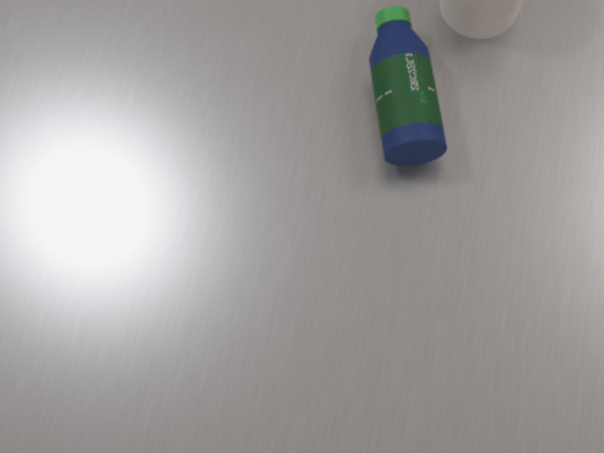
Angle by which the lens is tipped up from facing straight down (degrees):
19
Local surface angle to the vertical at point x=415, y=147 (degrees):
1
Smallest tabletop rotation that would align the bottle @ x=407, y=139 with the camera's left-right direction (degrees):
84
